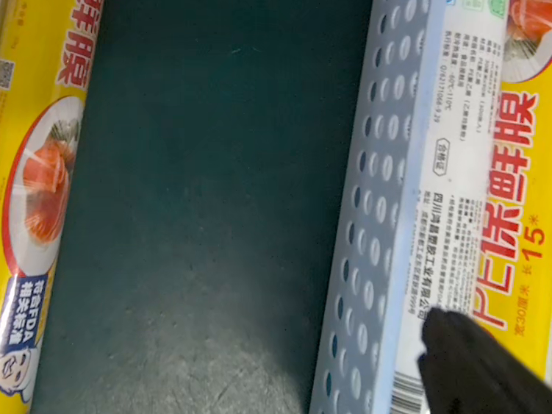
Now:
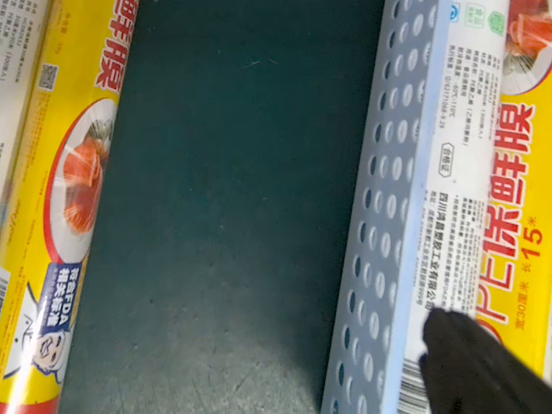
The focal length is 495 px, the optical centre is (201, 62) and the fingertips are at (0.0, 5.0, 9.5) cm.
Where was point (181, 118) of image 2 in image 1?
[155, 114]
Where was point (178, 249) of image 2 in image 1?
[155, 253]
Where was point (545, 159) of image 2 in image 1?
[549, 152]
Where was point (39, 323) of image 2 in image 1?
out of view
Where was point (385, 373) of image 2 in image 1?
[373, 390]
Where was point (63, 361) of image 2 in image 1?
[30, 379]
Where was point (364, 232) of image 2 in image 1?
[352, 233]
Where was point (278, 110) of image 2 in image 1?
[260, 103]
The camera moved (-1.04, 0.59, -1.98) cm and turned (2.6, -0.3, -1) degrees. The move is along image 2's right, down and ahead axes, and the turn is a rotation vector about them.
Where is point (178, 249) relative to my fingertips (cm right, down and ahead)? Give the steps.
Match in image 1: (155, 253)
Lens distortion: small
Corrected for the turn = (155, 253) rotated by (-2.6, 0.3, 1) degrees = (153, 278)
Disparity in y = 278 - 249 = 29 px
Pixels from centre = 278 - 62 = 216 px
Depth = (focal length * move down - pixels from centre * move ahead) / disparity = (495 * 0.59 - 216 * (-1.98)) / 29 = (292.05 - (-427.68)) / 29 = 719.73 / 29 = 24.8 cm
Right of the camera ≈ -1.1 cm
Down from the camera ≈ 8.8 cm
From the fingertips = (right, down, depth) - fingertips = (-1.1, 8.8, 24.8) - (0.0, 5.0, 9.5) = (-1.1, 3.8, 15.3) cm
Between the fingers? no
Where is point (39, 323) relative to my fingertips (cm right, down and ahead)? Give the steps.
Match in image 1: out of view, so can't triangulate
Depth ≈ 20.0 cm
Right of the camera ≈ -6.6 cm
Down from the camera ≈ 9.9 cm
From the fingertips = (right, down, depth) - fingertips = (-6.6, 9.9, 20.0) - (0.0, 5.0, 9.5) = (-6.6, 4.9, 10.5) cm
Between the fingers? no
